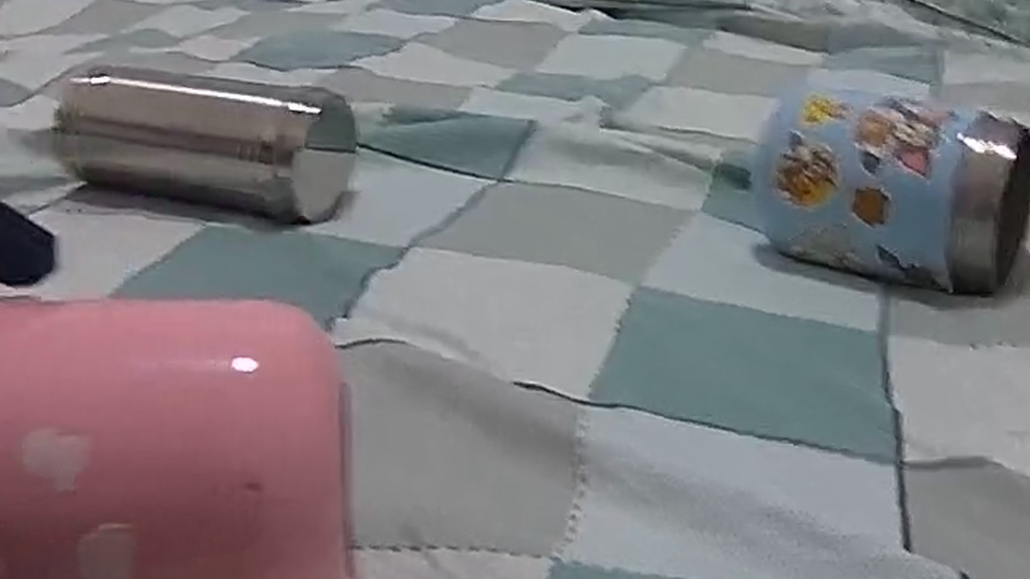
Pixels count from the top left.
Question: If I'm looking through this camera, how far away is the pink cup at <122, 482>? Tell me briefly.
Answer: Around 0.183 metres.

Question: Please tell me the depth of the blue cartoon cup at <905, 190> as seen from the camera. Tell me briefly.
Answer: About 0.438 metres from the camera.

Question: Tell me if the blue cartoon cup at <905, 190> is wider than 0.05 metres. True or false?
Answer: true

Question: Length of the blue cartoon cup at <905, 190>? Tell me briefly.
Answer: Estimated 0.121 metres.

